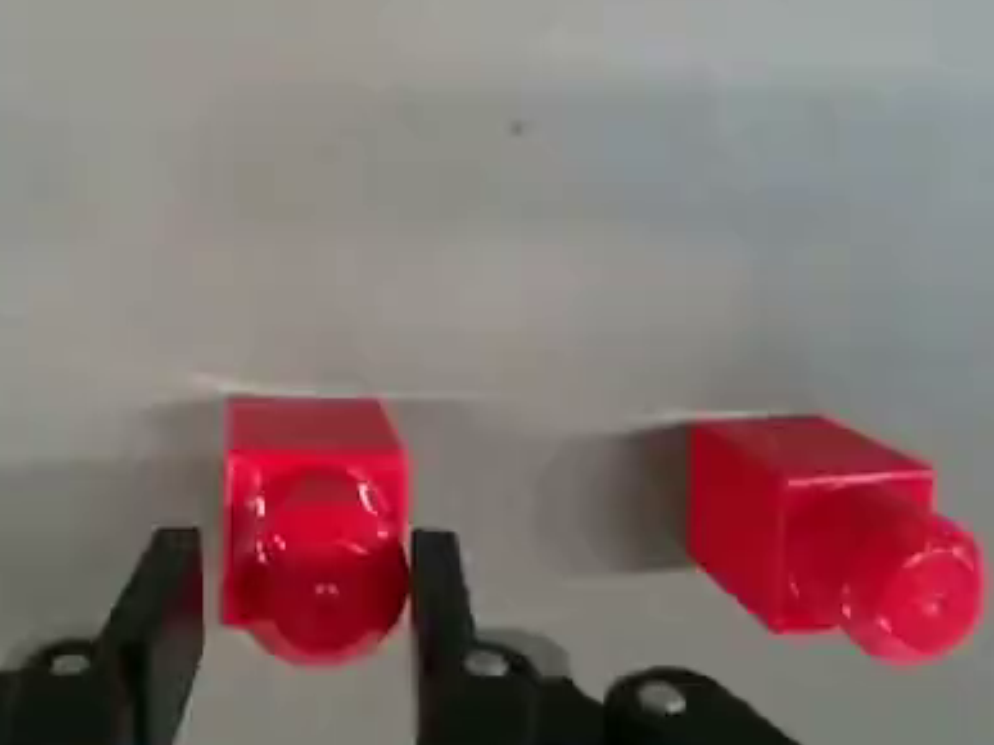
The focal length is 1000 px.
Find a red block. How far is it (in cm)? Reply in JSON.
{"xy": [815, 527], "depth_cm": 17.9}
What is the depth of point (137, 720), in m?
0.115
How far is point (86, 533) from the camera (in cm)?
20.3
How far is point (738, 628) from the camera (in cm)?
22.2
